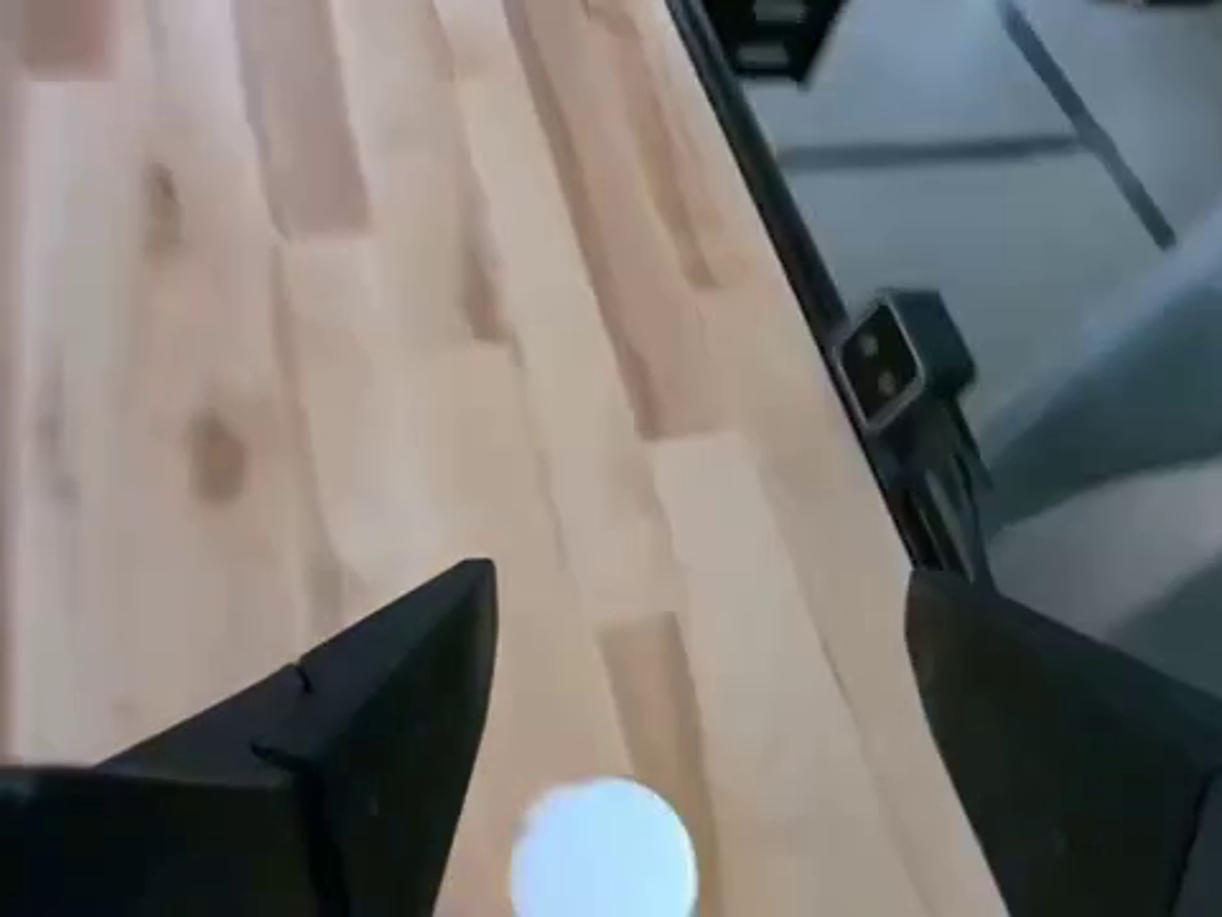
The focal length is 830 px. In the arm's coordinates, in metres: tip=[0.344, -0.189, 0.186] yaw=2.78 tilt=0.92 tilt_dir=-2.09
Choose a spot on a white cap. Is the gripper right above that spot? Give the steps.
White cap: at (602, 849)
Going straight down, the gripper lands at: (586, 786)
Gap right in the image: about 0.004 m
Gap up in the image: about -0.014 m
Image right, in the arm's axes = (cos(yaw), sin(yaw)) = (cos(2.78), sin(2.78)) = (-0.935, 0.354)
Image up, in the arm's axes = (-sin(yaw), cos(yaw)) = (-0.354, -0.935)
Move = gap right * image right + gap up * image up = 0.004 * (-0.935, 0.354) + (-0.014) * (-0.354, -0.935) = (0.001, 0.015) m
Goal = tip + move = (0.344, -0.189) + (0.001, 0.015) = (0.345, -0.174) m
Distance to move = sqrt(0.001^2 + 0.015^2) = 0.015 m
Lined up (within 0.02 m)? 0.015 < 0.02, so yes
